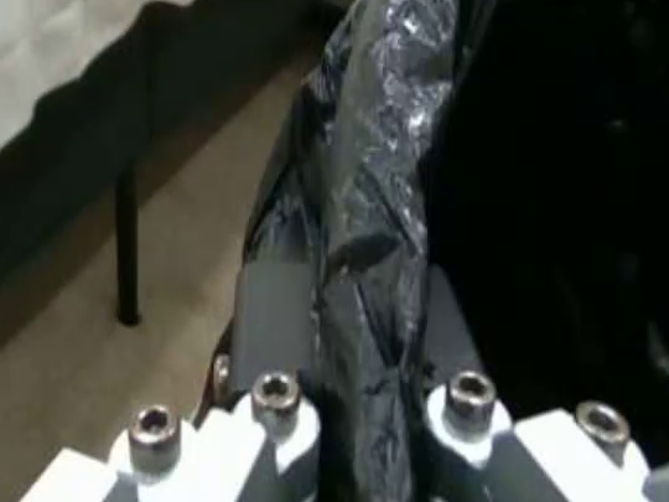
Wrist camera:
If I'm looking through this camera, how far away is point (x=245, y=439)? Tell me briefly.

Looking through the camera, point (x=245, y=439) is about 8.3 centimeters away.

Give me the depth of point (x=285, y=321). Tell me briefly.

The depth of point (x=285, y=321) is 10.6 centimeters.

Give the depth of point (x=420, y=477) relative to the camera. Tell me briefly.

From the lens, point (x=420, y=477) is about 9.2 centimeters away.

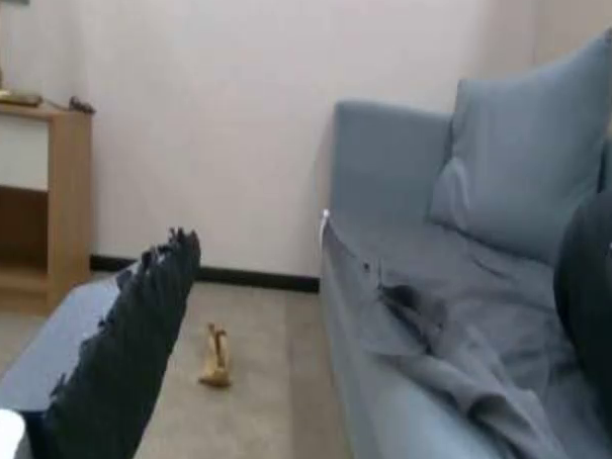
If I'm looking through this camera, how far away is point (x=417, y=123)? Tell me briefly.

Looking through the camera, point (x=417, y=123) is about 176.6 centimeters away.

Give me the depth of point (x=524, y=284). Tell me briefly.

The depth of point (x=524, y=284) is 106.3 centimeters.

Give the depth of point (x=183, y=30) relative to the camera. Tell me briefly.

From the lens, point (x=183, y=30) is about 184.1 centimeters away.

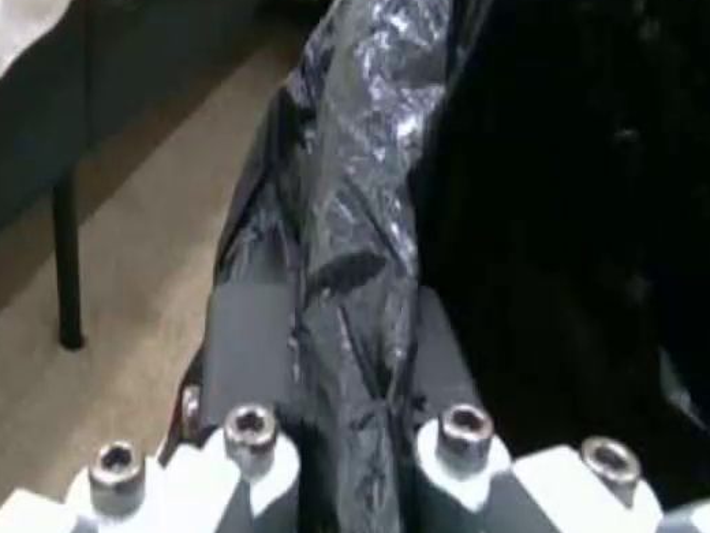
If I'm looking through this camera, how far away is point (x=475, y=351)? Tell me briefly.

Looking through the camera, point (x=475, y=351) is about 23.2 centimeters away.

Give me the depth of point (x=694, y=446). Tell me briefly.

The depth of point (x=694, y=446) is 24.3 centimeters.

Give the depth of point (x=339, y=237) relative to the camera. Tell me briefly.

From the lens, point (x=339, y=237) is about 10.2 centimeters away.

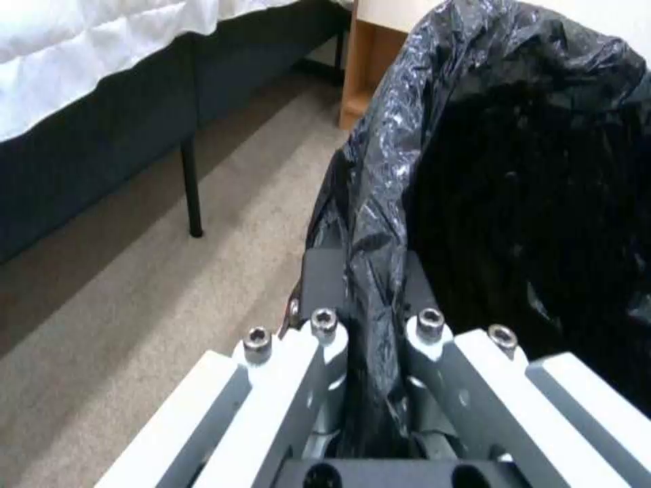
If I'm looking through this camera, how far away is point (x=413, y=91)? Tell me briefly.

Looking through the camera, point (x=413, y=91) is about 12.0 centimeters away.

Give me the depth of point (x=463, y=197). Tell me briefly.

The depth of point (x=463, y=197) is 19.5 centimeters.

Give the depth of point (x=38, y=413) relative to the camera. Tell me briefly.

From the lens, point (x=38, y=413) is about 44.8 centimeters away.

